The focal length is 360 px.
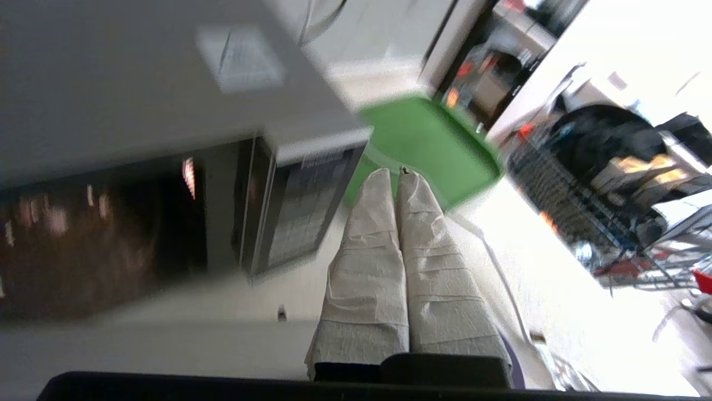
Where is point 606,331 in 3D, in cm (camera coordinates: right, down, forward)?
(44.2, 23.0, 63.3)

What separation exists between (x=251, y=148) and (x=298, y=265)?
273mm

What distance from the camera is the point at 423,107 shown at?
83.4 centimetres

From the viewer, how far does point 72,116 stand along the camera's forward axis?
0.231 m

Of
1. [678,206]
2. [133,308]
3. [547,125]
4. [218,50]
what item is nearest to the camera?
[218,50]

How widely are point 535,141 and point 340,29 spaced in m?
0.825

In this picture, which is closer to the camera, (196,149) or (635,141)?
(196,149)

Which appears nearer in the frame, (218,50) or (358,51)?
(218,50)

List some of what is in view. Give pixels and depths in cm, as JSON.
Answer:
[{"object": "green tray", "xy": [428, 138], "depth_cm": 77.6}]

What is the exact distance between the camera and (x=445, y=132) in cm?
80.7

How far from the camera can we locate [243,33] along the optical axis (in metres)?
0.331

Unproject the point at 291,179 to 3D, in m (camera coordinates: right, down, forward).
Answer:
(-0.058, -0.020, 0.314)

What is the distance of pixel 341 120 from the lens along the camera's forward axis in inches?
12.37

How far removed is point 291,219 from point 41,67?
0.227 meters

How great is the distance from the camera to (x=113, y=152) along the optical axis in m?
0.226

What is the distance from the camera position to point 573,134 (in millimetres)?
1125

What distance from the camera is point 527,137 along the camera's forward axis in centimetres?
125.3

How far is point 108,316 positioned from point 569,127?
1.264 m
